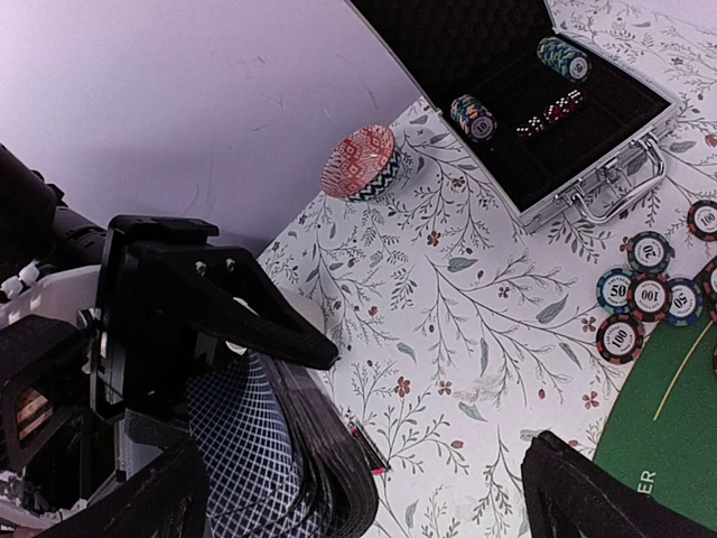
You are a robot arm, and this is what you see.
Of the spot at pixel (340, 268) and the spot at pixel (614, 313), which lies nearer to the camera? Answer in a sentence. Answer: Checking the spot at pixel (340, 268) against the spot at pixel (614, 313), the one with less depth is the spot at pixel (614, 313).
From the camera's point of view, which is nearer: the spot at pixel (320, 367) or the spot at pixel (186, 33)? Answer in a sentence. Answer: Comparing the spot at pixel (320, 367) and the spot at pixel (186, 33), the smaller distance from the camera belongs to the spot at pixel (320, 367).
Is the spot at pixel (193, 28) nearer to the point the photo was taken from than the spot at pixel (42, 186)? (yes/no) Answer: No.
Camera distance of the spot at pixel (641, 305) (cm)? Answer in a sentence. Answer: The camera is separated from the spot at pixel (641, 305) by 23.9 cm.
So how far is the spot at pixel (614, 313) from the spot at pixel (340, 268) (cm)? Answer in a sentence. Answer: As the crow flies, the spot at pixel (614, 313) to the spot at pixel (340, 268) is 32.9 cm.
